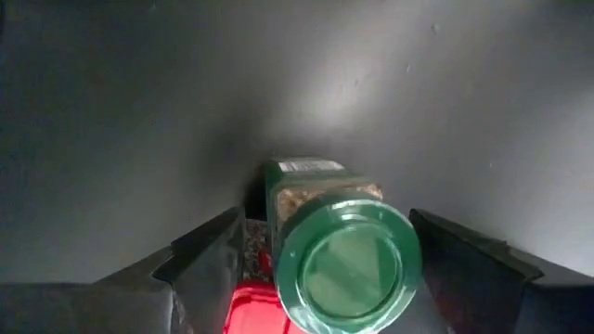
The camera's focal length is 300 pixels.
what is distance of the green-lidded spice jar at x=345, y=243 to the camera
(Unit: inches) 3.4in.
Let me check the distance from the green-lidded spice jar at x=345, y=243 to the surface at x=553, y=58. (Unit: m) 0.227m or so.
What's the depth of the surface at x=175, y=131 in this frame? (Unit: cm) It's roughly 17.5cm from the lens.
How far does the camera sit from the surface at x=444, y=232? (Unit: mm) I'd say 86mm.
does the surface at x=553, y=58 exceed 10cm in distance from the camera Yes.
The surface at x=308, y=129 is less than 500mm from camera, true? Yes.
